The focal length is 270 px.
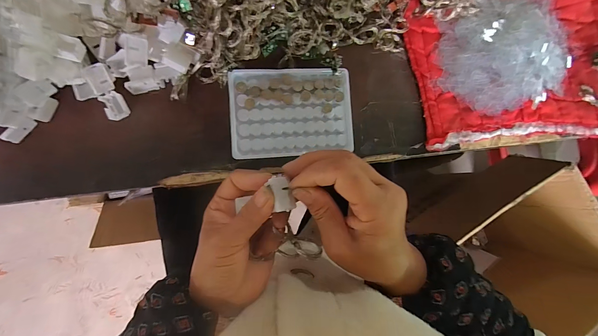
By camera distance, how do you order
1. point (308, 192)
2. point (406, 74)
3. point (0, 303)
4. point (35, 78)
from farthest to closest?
point (0, 303) > point (406, 74) > point (35, 78) > point (308, 192)

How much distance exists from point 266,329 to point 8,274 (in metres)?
1.17

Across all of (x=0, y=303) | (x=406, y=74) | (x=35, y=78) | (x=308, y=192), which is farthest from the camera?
(x=0, y=303)

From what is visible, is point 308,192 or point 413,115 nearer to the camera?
point 308,192

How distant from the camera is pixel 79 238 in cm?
92.0

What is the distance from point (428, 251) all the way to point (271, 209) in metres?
0.15

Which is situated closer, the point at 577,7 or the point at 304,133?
the point at 304,133

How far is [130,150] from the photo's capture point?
292 mm

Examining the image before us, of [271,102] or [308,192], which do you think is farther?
[271,102]

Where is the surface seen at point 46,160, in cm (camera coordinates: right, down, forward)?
(-26.3, -0.8, 28.5)

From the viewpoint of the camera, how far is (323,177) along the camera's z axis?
19.5 centimetres

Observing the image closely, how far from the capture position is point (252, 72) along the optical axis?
29.7 cm

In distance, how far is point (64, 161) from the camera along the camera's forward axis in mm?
285

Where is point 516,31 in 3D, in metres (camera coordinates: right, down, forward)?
(0.262, -0.165, 0.330)

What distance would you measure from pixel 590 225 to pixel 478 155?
1.594 feet

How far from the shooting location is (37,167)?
0.939 feet

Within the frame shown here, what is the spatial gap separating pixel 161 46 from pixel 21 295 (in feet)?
3.71

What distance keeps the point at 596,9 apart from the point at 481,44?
0.639 ft

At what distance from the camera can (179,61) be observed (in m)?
0.28

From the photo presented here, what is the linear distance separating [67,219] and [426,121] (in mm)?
1117

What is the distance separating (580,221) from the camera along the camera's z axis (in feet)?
2.23

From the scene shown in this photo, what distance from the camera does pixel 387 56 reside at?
0.33 metres

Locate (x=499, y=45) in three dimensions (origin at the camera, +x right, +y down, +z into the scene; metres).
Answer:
(0.241, -0.147, 0.330)
